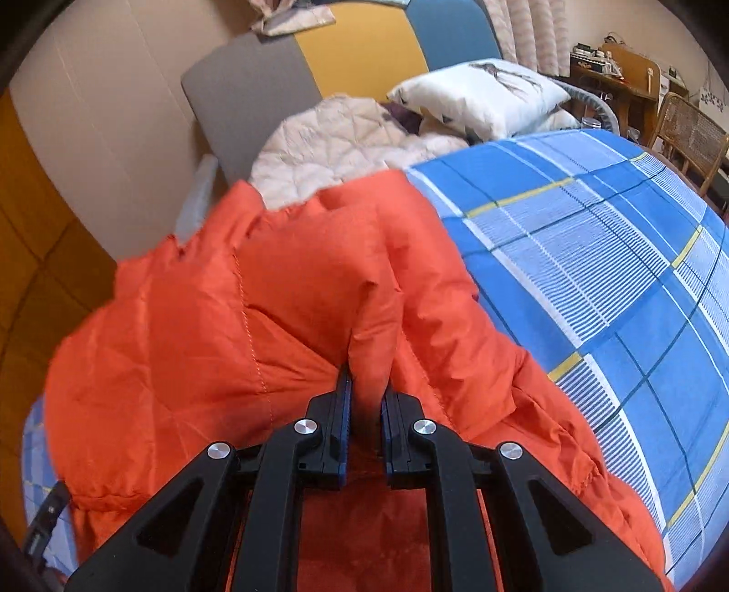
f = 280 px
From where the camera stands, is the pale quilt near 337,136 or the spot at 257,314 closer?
The spot at 257,314.
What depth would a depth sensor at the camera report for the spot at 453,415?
0.103 metres.
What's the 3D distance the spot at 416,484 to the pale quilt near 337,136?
0.749 metres.
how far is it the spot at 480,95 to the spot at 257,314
0.686 metres.
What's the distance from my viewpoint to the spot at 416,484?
0.066 metres.
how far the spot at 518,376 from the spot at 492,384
0.023 metres.
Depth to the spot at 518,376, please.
0.121 metres.
